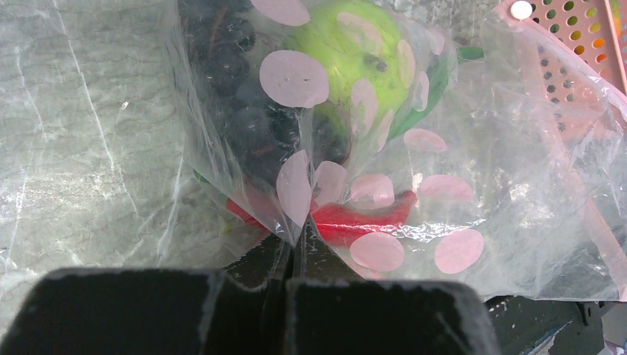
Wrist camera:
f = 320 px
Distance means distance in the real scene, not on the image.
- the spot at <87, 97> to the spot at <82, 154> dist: 30 millimetres.
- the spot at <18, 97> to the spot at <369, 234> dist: 181 millimetres.
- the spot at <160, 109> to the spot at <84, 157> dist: 45 millimetres.
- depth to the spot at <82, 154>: 159 millimetres.
